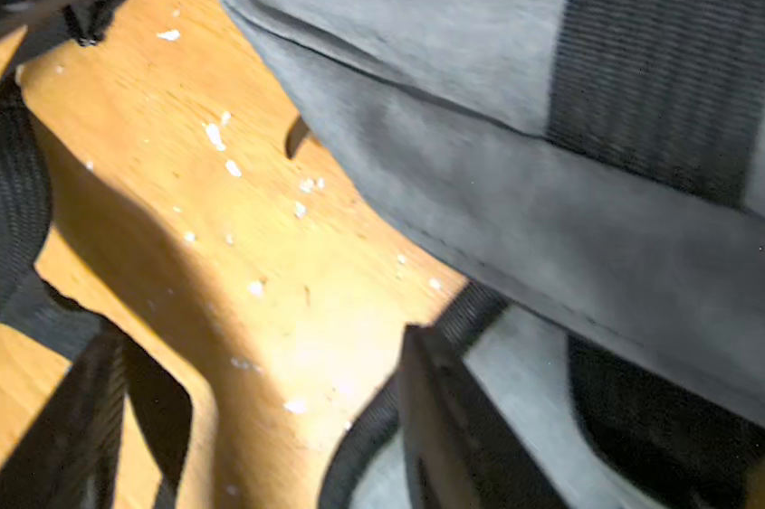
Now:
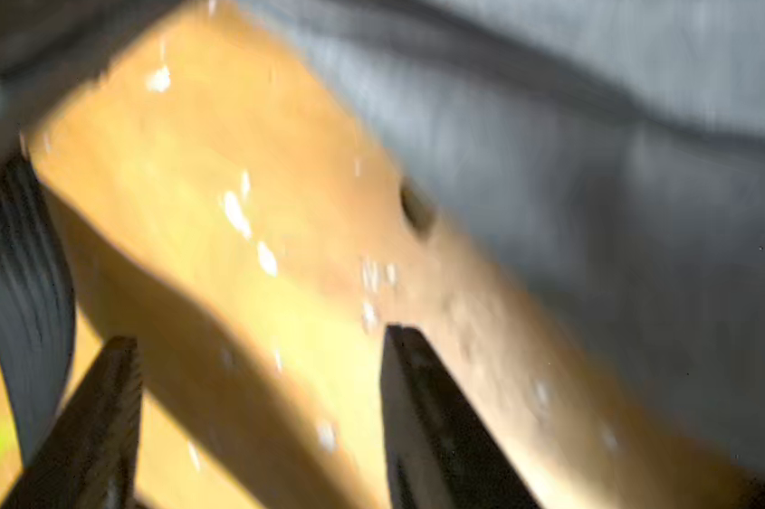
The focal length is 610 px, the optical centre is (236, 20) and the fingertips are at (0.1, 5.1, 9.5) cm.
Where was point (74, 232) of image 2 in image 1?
[53, 150]
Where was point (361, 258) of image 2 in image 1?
[301, 173]
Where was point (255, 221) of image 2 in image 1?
[228, 142]
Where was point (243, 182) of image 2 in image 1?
[224, 116]
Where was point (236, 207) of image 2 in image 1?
[216, 132]
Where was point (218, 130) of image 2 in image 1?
[209, 78]
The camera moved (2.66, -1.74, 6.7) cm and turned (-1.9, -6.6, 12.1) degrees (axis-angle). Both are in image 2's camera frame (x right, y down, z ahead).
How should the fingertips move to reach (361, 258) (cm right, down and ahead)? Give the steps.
Match in image 1: (301, 173)
Lens distortion: small
With the camera's turn undone = (301, 173) rotated by (1.9, 6.6, -12.1) degrees = (401, 130)
Shift in y = 130 - 258 = -128 px
Pixels from centre = 130 - 20 = 110 px
Depth = (focal length * move down - pixels from centre * move ahead) / shift = (610 * (-1.74) - 110 * 6.7) / (-128) = (-1061.4 - 737) / (-128) = -1798.4 / (-128) = 14.1 cm
Right of the camera ≈ 2.9 cm
Down from the camera ≈ 5.1 cm
Offset = (right, down, depth) - fingertips = (2.9, 5.1, 14.1) - (0.1, 5.1, 9.5) = (2.8, 0.0, 4.6) cm
If I closed now, would that point be between the fingertips? no
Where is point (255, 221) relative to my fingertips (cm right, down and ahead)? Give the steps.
Match in image 1: (228, 142)
Lens distortion: small
With the camera's turn undone = (228, 142) rotated by (1.9, 6.6, -12.1) degrees = (322, 114)
Shift in y = 114 - 221 = -107 px
Pixels from centre = 114 - 20 = 94 px
Depth = (focal length * move down - pixels from centre * move ahead) / shift = (610 * (-1.74) - 94 * 6.7) / (-107) = (-1061.4 - 629.8) / (-107) = -1691.2 / (-107) = 15.8 cm
Right of the camera ≈ 0.5 cm
Down from the camera ≈ 4.9 cm
Offset = (right, down, depth) - fingertips = (0.5, 4.9, 15.8) - (0.1, 5.1, 9.5) = (0.4, -0.2, 6.3) cm
If I closed now, would that point be between the fingertips? no
